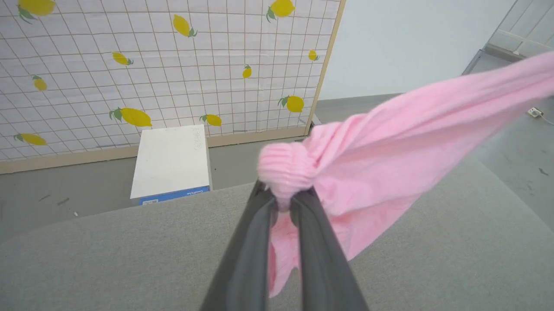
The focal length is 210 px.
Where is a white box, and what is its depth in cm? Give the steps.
Pixel: (171, 162)
Edge pixels: (135, 168), (209, 160)
Span in pixels = sqrt((209 - 135)^2 + (168 - 160)^2) = 74 px
Real span: about 23.1 cm
Depth = focal length * real span / span in pixels = 210 * 23.1 / 74 = 65.6 cm
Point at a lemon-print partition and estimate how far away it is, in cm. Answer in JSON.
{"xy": [172, 65], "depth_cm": 63.6}
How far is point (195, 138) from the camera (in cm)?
77.6
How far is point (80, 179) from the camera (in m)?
0.77
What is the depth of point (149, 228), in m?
0.34
